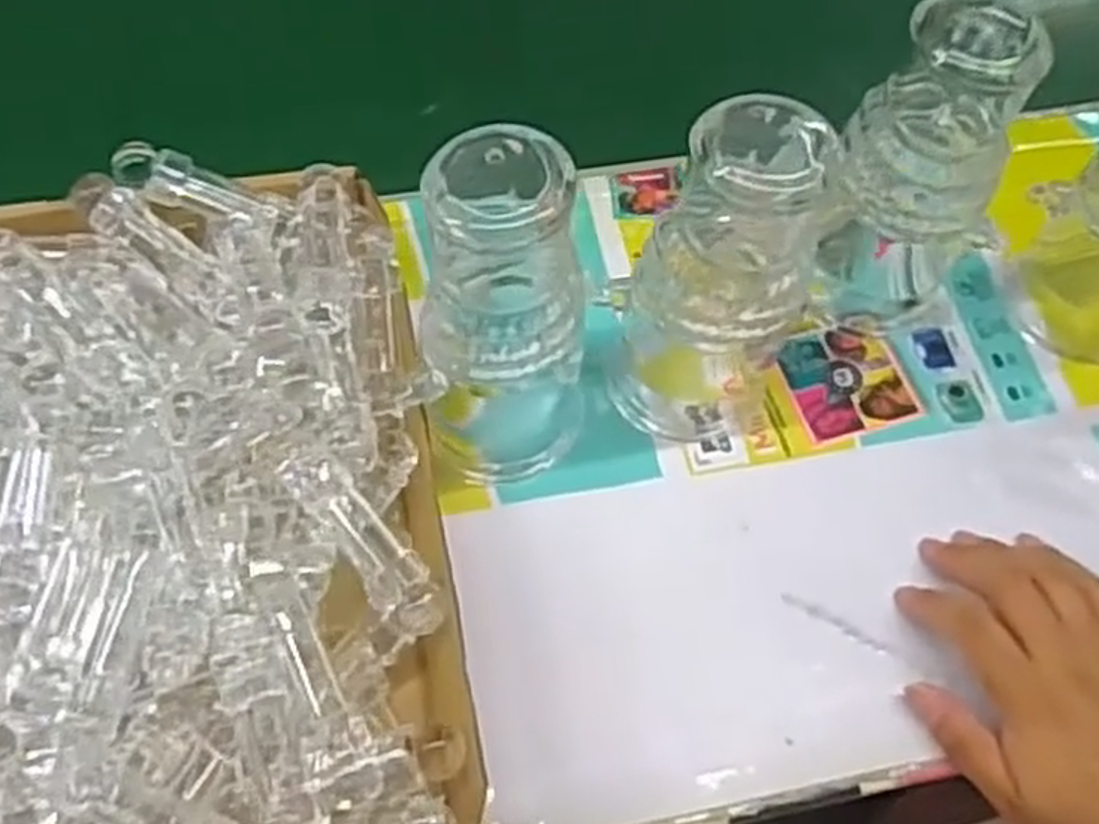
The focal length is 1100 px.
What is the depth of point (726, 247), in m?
0.440
